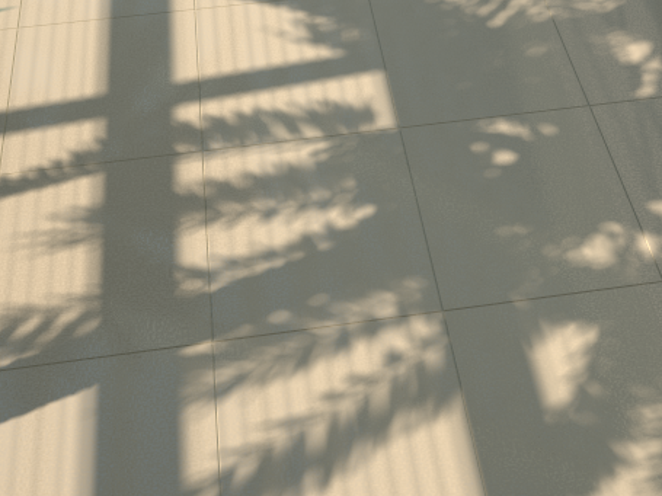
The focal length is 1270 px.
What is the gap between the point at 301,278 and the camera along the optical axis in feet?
15.6

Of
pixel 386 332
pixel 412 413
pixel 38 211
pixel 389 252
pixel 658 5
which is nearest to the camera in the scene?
pixel 412 413

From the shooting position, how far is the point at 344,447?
4105 mm

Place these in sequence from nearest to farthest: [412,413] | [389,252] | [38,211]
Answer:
[412,413] < [389,252] < [38,211]

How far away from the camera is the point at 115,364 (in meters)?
4.49

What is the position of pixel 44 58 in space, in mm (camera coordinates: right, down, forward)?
(-1281, -842, 6023)

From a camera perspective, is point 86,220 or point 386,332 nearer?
point 386,332

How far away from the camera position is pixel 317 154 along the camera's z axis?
5.31 metres

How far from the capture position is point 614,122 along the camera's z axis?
5.31 m

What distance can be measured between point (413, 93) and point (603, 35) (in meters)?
0.96

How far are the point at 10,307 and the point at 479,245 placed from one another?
173 centimetres

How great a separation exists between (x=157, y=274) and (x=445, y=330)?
112 centimetres

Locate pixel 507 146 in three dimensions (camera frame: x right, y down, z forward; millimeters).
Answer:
(728, -419, 5249)

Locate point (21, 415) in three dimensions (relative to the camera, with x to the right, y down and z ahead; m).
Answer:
(-1.03, 0.57, 4.35)

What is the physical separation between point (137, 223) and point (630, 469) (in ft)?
7.21

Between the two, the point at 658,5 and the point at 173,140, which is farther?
the point at 658,5

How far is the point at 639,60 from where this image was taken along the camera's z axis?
565 cm

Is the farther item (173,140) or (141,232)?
(173,140)

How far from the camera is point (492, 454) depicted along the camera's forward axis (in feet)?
13.2

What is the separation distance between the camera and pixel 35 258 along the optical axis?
4.96 meters

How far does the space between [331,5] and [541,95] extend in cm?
124

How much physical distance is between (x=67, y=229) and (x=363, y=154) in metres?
1.20

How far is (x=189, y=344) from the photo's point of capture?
4.53 metres
